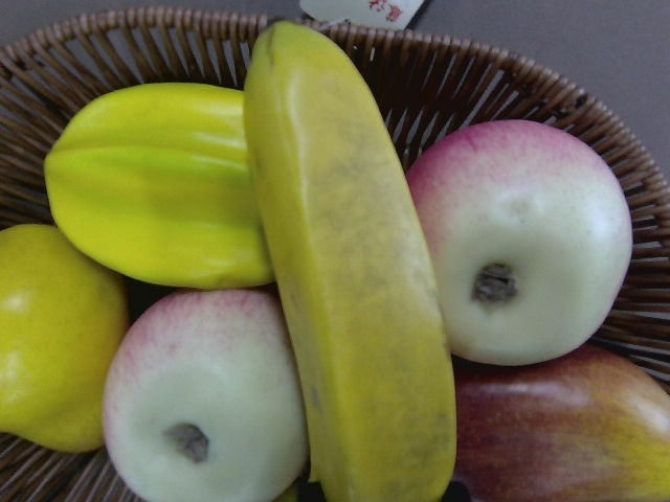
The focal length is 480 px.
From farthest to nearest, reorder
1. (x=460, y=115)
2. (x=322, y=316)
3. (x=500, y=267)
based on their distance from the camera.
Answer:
(x=460, y=115) → (x=500, y=267) → (x=322, y=316)

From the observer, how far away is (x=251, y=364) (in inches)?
5.86

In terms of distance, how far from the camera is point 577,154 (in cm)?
14.6

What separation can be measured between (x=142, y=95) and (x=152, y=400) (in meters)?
0.099

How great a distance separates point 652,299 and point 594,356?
0.040m

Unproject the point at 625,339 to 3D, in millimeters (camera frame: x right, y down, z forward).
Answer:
(118, 37, 197)

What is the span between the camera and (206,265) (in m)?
0.156

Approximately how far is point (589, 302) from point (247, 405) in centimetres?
10.6

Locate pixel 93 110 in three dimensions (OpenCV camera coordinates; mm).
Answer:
(-81, -46, 161)

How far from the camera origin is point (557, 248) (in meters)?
0.137

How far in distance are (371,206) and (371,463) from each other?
53mm

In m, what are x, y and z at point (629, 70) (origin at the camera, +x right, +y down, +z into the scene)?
(0.129, -0.079, 0.211)

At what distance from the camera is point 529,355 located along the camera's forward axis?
15.0cm

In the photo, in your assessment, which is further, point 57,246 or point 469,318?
point 57,246

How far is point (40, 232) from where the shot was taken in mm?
170

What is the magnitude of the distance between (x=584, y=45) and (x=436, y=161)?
115 mm

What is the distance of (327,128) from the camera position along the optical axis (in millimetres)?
99

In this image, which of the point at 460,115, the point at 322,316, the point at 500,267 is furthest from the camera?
the point at 460,115

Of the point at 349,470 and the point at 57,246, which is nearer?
the point at 349,470

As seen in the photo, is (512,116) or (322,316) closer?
(322,316)

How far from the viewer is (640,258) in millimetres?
188

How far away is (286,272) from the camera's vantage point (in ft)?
0.376

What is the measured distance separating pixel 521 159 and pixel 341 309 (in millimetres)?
79
